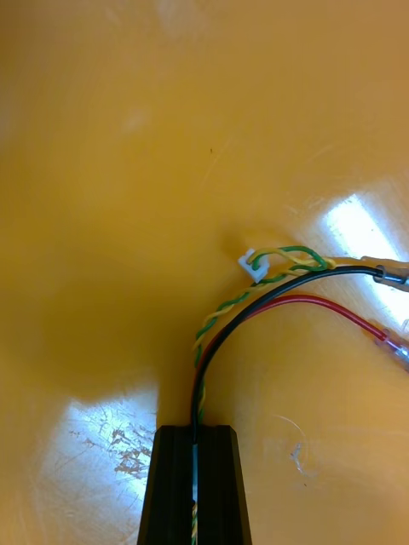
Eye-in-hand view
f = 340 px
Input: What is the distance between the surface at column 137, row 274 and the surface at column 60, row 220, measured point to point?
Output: 0.022 m.
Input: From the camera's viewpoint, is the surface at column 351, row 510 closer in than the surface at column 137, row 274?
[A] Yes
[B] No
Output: [B] No
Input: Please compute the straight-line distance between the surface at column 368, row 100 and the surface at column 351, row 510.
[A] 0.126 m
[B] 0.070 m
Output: [A] 0.126 m
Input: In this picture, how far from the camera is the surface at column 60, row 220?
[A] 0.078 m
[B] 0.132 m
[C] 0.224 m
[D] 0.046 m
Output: [A] 0.078 m
